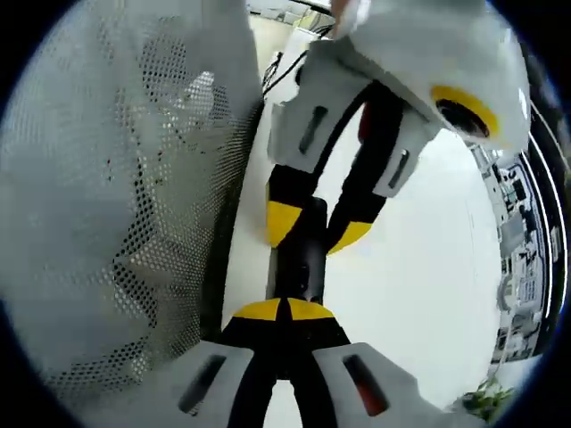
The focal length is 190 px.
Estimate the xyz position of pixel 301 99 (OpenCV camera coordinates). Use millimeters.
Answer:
(7, -50, 70)

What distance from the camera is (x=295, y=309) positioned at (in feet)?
0.29

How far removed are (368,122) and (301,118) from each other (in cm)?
5.5

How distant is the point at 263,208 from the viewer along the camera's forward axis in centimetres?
15.7

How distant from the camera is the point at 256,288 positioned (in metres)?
0.14

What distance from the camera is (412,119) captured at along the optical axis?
0.245 ft

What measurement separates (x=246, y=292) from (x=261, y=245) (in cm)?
4.0

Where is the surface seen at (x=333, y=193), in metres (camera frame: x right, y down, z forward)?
(0.050, -0.021, 0.185)

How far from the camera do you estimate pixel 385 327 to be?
15.7cm

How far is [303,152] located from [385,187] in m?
0.06

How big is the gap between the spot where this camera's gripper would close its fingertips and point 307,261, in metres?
0.02

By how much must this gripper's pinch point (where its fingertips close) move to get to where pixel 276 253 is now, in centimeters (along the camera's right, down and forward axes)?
(-1.8, -2.4, 1.8)

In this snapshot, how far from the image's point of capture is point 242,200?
0.502 ft

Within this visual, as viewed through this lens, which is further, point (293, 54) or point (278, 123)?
point (293, 54)

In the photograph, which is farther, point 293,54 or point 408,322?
point 293,54

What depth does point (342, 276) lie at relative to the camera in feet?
0.53

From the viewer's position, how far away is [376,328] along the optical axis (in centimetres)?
15.4

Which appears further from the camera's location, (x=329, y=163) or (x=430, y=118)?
(x=329, y=163)

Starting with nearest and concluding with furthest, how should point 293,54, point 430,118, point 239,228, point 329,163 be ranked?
1. point 430,118
2. point 239,228
3. point 329,163
4. point 293,54

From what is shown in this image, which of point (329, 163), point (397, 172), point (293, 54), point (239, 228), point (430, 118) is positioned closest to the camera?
point (430, 118)

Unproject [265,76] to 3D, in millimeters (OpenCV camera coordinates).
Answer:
(-29, -214, 233)

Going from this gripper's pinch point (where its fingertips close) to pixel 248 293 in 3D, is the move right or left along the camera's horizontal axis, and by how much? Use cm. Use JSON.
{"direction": "left", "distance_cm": 3.9}

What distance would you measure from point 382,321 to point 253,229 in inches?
6.55

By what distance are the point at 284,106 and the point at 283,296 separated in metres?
0.12

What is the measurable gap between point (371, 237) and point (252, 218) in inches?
4.98

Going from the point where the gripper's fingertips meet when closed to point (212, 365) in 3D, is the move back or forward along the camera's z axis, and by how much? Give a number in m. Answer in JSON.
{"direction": "back", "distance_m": 0.080}

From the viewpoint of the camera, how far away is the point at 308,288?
0.13 meters
